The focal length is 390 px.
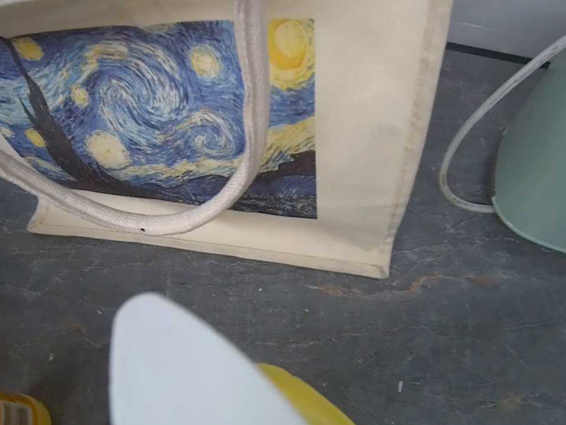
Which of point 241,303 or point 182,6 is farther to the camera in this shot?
point 241,303

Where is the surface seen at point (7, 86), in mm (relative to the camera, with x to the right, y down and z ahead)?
(-162, -67, 242)

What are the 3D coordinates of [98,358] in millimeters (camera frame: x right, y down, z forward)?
(-163, 121, 334)

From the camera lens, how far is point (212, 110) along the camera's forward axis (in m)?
0.24

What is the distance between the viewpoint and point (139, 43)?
0.698 feet

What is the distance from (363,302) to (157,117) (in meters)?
0.22

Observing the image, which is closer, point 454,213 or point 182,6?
point 182,6

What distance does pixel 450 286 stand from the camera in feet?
1.16

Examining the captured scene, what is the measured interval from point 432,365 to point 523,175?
16.5 centimetres

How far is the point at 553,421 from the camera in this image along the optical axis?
0.962 feet

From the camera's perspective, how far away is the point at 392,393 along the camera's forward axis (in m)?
0.31

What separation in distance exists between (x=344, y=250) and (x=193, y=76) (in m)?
0.20

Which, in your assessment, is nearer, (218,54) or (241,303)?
(218,54)

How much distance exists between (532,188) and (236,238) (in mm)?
254

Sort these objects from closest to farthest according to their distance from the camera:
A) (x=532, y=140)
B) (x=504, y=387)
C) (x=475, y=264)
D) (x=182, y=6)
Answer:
(x=182, y=6) < (x=504, y=387) < (x=532, y=140) < (x=475, y=264)

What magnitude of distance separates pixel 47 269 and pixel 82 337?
80 mm

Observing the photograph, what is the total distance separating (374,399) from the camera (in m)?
0.31

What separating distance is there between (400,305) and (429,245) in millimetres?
65

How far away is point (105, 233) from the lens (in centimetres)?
39.1

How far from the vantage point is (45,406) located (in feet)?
1.04

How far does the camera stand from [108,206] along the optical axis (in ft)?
0.95

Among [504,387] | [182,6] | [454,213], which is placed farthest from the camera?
[454,213]

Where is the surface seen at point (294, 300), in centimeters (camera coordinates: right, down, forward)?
(1.0, 7.6, 35.2)
